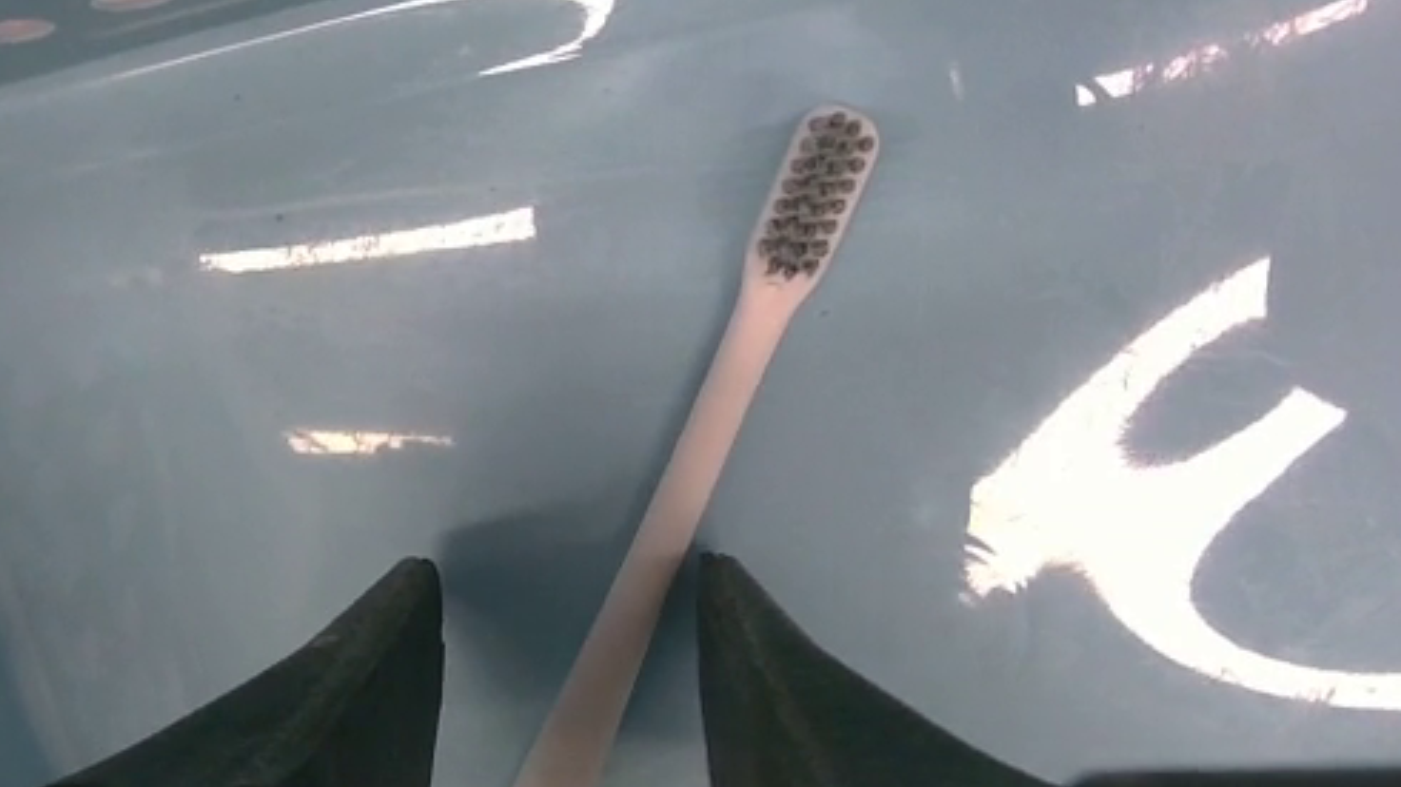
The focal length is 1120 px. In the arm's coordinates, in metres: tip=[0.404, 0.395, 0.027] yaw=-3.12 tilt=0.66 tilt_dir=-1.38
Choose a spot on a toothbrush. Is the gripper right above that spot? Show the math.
Toothbrush: pixel (677, 520)
Spot straight below the gripper: (576, 571)
Gap right in the picture ≈ 0.014 m
Gap up in the picture ≈ 0.008 m
Picture right, in the arm's axes = (cos(yaw), sin(yaw)) = (cos(-3.12), sin(-3.12)) = (-1.000, -0.022)
Picture up, in the arm's axes = (-sin(yaw), cos(yaw)) = (0.022, -1.000)
Move = gap right × picture right + gap up × picture up = 0.014 × (-1.000, -0.022) + 0.008 × (0.022, -1.000) = (-0.014, -0.008) m
Target = tip + move = (0.404, 0.395) + (-0.014, -0.008) = (0.390, 0.387) m
Distance to move = √((-0.014)² + (-0.008)²) = 0.016 m
Lined up (within 0.02 m)? 0.016 < 0.02, so yes
